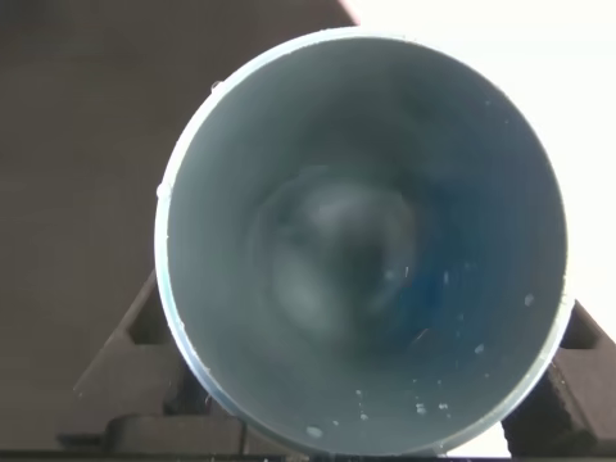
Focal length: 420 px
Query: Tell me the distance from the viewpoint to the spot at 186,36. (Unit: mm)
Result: 332 millimetres
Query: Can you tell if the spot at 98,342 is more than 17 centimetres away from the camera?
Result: yes
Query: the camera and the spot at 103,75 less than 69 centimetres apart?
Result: yes
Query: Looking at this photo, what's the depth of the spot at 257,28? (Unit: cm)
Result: 36.2 centimetres
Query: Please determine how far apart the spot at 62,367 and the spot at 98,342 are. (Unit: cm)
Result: 2.9 centimetres
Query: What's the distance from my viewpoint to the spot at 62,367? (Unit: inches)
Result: 12.0 inches
